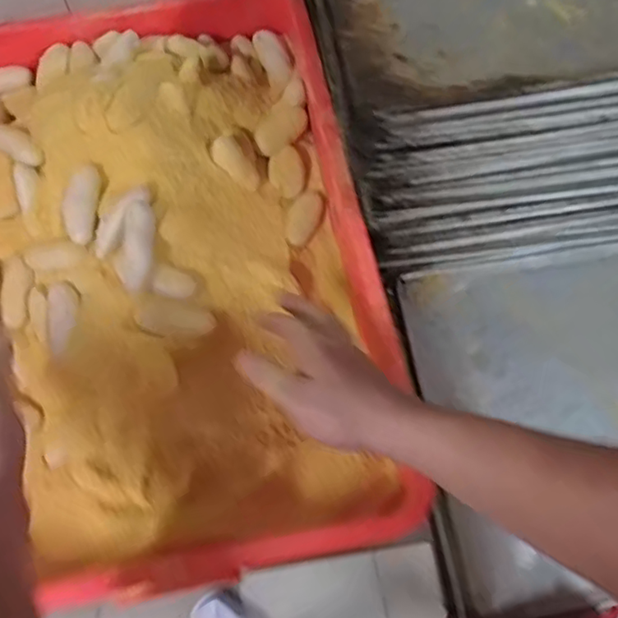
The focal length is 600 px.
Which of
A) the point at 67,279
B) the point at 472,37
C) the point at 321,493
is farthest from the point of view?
the point at 67,279

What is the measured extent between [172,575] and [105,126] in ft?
1.36

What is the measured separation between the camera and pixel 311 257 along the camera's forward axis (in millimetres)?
649

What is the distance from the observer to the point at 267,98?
690 mm

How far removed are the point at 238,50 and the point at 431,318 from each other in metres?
0.40

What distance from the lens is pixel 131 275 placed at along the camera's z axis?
54.0cm

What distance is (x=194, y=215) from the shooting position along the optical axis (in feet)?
1.93

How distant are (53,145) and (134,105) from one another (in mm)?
90

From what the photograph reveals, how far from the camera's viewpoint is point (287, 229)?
0.65 m

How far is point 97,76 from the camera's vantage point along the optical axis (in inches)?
24.59

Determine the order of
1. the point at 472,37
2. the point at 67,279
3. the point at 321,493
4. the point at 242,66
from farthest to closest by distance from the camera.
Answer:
the point at 242,66, the point at 67,279, the point at 321,493, the point at 472,37

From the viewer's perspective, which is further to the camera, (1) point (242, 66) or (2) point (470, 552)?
(1) point (242, 66)

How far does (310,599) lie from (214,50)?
1087 mm

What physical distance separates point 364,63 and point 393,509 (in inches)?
14.02

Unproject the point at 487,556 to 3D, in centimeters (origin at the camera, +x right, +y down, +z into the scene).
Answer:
(15.9, 22.1, 53.7)

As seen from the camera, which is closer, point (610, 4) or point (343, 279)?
point (610, 4)

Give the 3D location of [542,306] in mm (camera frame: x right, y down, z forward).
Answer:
(243, -2, 627)

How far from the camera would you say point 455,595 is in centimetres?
51.2

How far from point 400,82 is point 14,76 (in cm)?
51.2

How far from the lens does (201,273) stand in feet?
1.89

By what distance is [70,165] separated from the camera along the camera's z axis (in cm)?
60.0

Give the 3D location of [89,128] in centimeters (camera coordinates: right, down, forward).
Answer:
(-21.6, -17.7, 59.1)

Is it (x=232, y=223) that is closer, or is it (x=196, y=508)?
(x=196, y=508)
